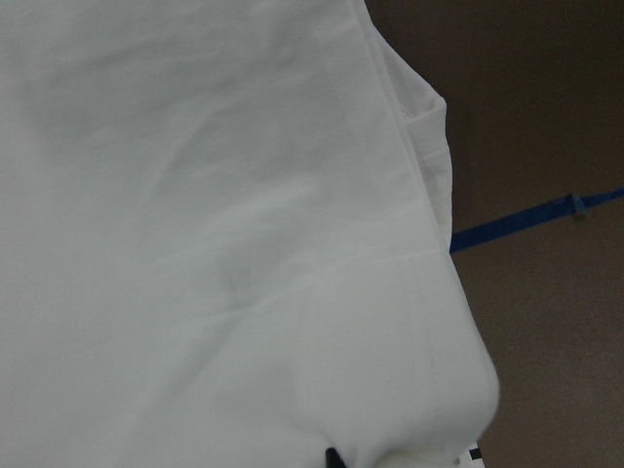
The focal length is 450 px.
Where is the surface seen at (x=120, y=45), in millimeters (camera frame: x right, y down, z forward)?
(-107, -104, 250)

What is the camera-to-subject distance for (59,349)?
0.235 m

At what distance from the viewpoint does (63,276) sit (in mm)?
239

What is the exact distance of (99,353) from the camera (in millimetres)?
234

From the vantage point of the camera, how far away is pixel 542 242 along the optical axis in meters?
0.242

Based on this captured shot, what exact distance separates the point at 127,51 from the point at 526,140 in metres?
0.221

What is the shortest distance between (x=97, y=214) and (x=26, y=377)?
93 millimetres

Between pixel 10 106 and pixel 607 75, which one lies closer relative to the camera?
pixel 607 75

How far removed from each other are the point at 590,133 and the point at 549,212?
4.5cm

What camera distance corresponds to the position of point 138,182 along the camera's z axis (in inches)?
9.47

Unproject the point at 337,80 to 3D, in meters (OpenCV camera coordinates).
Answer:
(0.013, -0.082, 0.243)

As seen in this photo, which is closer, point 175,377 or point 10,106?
point 175,377

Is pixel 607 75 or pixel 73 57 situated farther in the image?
pixel 73 57

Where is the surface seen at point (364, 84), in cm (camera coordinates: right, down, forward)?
(2.7, -7.9, 24.1)

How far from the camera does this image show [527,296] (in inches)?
9.72

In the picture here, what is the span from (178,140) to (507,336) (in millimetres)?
210

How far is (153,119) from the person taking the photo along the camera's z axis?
0.250m

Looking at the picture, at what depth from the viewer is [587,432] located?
253mm

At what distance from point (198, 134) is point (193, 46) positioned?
4.8cm

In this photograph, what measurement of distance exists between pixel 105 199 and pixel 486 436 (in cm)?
25.3

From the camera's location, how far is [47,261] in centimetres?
24.0
